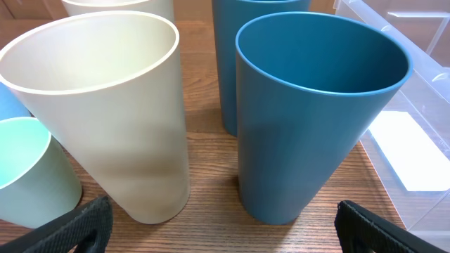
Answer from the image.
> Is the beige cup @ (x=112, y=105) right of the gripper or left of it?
left
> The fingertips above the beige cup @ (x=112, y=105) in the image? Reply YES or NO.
NO
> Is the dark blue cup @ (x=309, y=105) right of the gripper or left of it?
right
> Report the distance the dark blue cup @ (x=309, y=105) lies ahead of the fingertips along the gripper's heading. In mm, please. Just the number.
23
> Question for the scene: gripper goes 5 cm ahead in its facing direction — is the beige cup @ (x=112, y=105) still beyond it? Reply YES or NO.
NO
